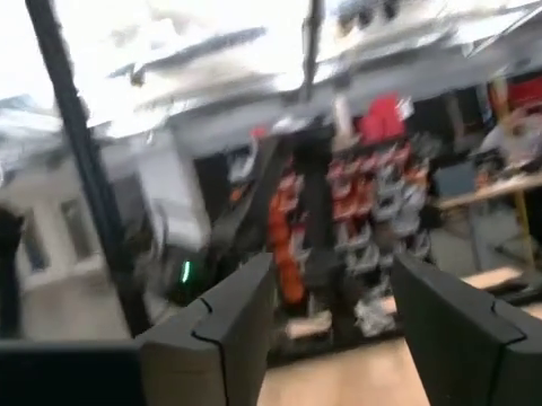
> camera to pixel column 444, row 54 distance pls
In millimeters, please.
4384mm
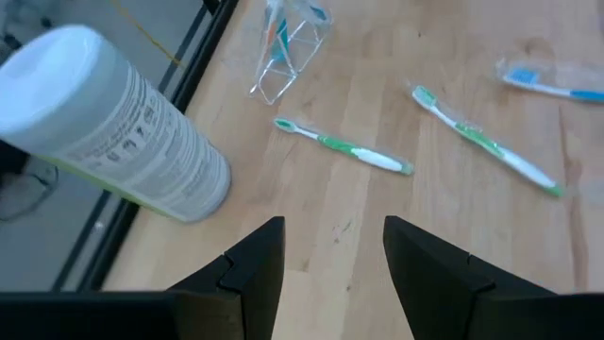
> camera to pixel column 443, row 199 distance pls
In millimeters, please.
317mm
